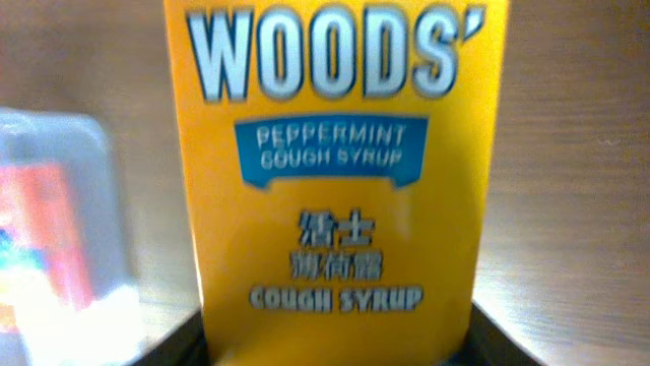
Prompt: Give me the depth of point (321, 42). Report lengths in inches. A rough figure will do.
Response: Looks like 2 in.

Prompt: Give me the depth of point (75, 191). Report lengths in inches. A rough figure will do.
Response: Looks like 12 in.

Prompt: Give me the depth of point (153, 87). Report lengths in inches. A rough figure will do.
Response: Looks like 11 in.

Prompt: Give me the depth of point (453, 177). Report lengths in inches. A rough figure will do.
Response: Looks like 2 in.

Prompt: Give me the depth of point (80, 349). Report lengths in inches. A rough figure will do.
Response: Looks like 13 in.

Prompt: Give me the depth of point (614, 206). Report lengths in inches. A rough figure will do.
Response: Looks like 10 in.

